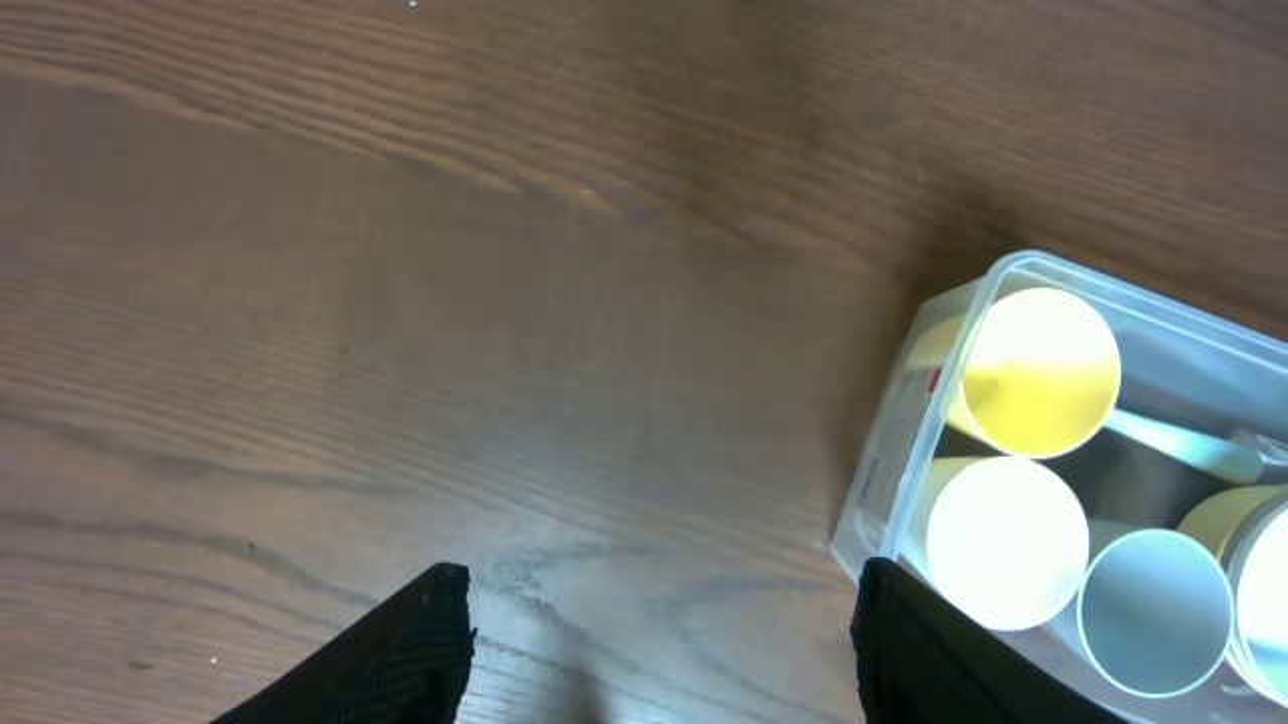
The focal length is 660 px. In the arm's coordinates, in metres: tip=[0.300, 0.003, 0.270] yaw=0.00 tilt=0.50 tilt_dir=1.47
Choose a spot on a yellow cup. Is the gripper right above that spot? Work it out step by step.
Yellow cup: pixel (1035, 399)
Spot straight below the gripper: (620, 440)
Gap right in the image ≈ 0.208 m
Gap up in the image ≈ 0.026 m
Image right, in the arm's axes = (cos(yaw), sin(yaw)) = (cos(0.00), sin(0.00)) = (1.000, 0.000)
Image up, in the arm's axes = (-sin(yaw), cos(yaw)) = (0.000, 1.000)
Move = gap right * image right + gap up * image up = 0.208 * (1.000, 0.000) + 0.026 * (0.000, 1.000) = (0.208, 0.026) m
Target = tip + move = (0.300, 0.003) + (0.208, 0.026) = (0.508, 0.029) m
Distance to move = sqrt(0.208^2 + 0.026^2) = 0.210 m
Lined up (within 0.02 m)? 0.210 >= 0.02, so no
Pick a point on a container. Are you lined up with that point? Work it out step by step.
Container: pixel (1204, 369)
Spot straight below the gripper: (620, 440)
Gap right in the image ≈ 0.304 m
Gap up in the image ≈ 0.043 m
Image right, in the arm's axes = (cos(yaw), sin(yaw)) = (cos(0.00), sin(0.00)) = (1.000, 0.000)
Image up, in the arm's axes = (-sin(yaw), cos(yaw)) = (0.000, 1.000)
Move = gap right * image right + gap up * image up = 0.304 * (1.000, 0.000) + 0.043 * (0.000, 1.000) = (0.304, 0.043) m
Target = tip + move = (0.300, 0.003) + (0.304, 0.043) = (0.604, 0.046) m
Distance to move = sqrt(0.304^2 + 0.043^2) = 0.307 m
Lined up (within 0.02 m)? 0.307 >= 0.02, so no
